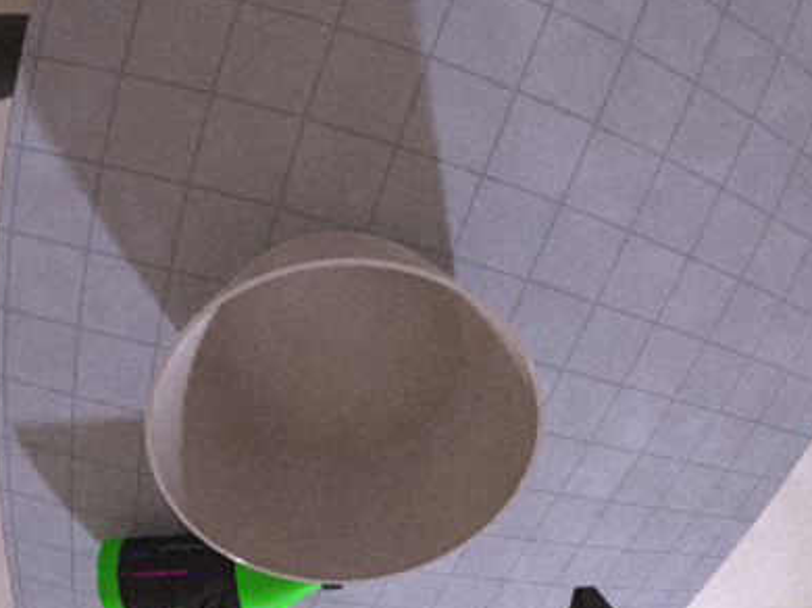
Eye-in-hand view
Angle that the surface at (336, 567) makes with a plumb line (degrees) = 11 degrees
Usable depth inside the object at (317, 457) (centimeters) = 8.3 centimeters
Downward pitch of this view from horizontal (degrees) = 64 degrees
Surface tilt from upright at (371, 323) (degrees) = 90 degrees
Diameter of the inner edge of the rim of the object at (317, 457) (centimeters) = 17.6 centimeters
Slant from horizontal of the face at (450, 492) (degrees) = 79 degrees
